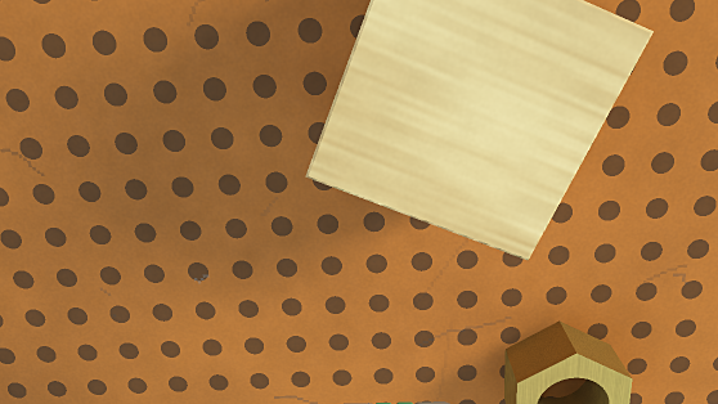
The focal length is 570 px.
For the block at (x=474, y=103) versus the spot at (x=703, y=381), closer to the camera is the block at (x=474, y=103).
Depth-wise, of the spot at (x=82, y=8) and the spot at (x=475, y=84), the nearer is the spot at (x=475, y=84).
A string stretched from the block at (x=474, y=103) to the spot at (x=701, y=304) would measure 4 in.
